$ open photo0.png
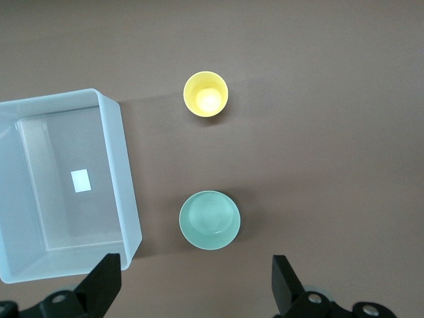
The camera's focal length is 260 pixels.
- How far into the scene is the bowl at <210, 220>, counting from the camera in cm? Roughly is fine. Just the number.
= 54
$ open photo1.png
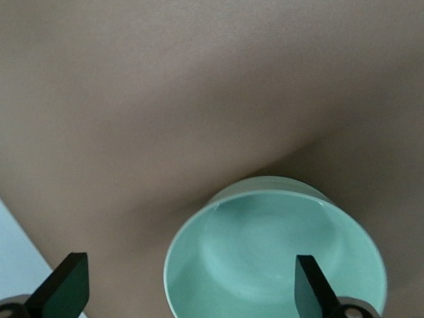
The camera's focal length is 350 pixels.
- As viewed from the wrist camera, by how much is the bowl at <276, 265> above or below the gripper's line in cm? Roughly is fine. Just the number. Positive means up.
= -3
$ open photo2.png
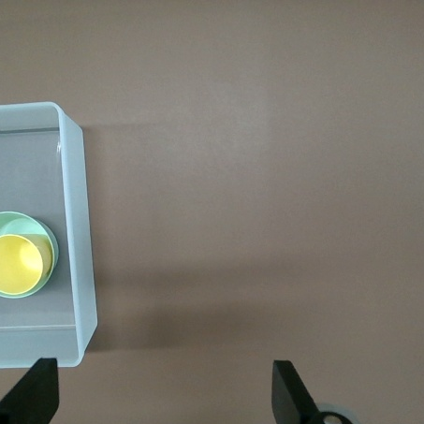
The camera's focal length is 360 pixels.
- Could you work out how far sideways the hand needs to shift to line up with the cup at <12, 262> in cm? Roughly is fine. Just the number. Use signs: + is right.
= -23
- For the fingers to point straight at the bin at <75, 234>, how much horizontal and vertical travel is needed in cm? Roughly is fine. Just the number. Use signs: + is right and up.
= [-13, +3]
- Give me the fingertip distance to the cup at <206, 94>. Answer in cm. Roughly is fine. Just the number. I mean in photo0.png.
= 40
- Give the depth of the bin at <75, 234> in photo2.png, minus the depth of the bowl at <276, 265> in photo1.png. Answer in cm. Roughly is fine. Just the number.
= 22
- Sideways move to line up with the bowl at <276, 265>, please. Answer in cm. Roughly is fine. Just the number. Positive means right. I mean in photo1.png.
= +5
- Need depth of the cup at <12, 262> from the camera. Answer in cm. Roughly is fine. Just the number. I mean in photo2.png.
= 48
